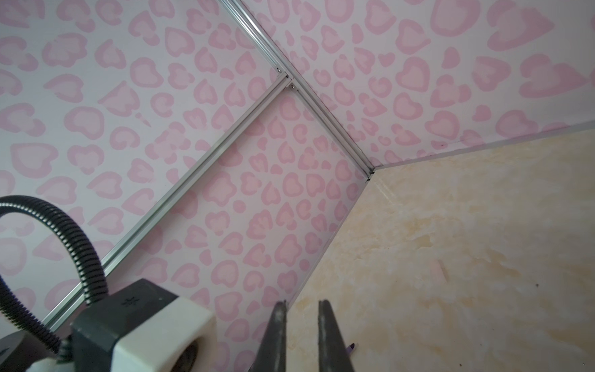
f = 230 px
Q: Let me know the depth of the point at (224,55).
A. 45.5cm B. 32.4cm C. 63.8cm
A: C
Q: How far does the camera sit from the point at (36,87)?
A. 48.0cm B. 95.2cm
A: A
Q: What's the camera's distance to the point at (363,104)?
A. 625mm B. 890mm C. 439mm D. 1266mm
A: A
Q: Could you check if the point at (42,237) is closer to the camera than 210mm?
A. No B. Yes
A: A
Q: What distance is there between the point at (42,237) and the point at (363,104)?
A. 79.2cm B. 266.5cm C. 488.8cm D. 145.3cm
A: A
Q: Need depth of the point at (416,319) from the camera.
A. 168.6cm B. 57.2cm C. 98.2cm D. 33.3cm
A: D
